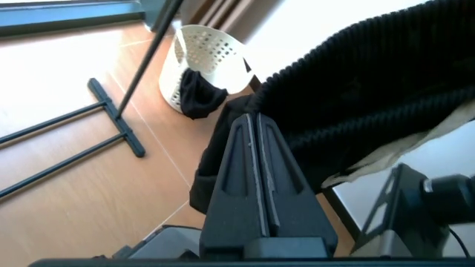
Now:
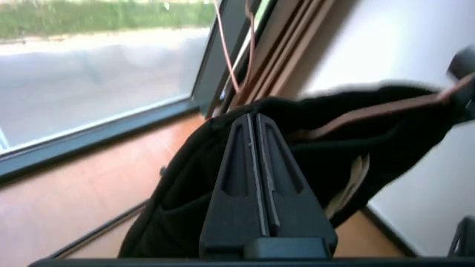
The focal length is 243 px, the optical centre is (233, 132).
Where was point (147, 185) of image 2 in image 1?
[74, 98]
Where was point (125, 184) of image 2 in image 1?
[40, 91]
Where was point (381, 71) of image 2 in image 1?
[353, 10]
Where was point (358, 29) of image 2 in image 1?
out of view
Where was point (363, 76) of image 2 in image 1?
[333, 12]
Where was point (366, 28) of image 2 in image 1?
out of view
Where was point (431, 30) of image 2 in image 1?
out of view
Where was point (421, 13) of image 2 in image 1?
out of view
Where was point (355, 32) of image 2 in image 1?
out of view
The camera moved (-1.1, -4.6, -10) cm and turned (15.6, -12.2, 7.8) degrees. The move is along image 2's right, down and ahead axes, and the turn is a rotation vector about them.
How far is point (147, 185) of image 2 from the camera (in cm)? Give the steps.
Match in image 1: (74, 98)
Lens distortion: small
Without the rotation = (74, 98) rotated by (-15.6, 12.2, -7.8) degrees = (140, 181)
Shift in x = 140 - 147 = -7 px, too small to triangulate
Estimated depth ≈ 126.4 cm
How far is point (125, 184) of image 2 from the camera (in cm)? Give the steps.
Match in image 1: (40, 91)
Lens distortion: small
Without the rotation = (40, 91) rotated by (-15.6, 12.2, -7.8) degrees = (113, 179)
Shift in x = 113 - 125 = -12 px
Pixels from centre = 113 - 233 = -120 px
Depth = (focal length × move right - pixels from centre × move ahead) / shift = (243 × (-1.1) - (-120) × (-10)) / (-12) = (-267.3 - 1200) / (-12) = -1467.3 / (-12) = 122.3 cm
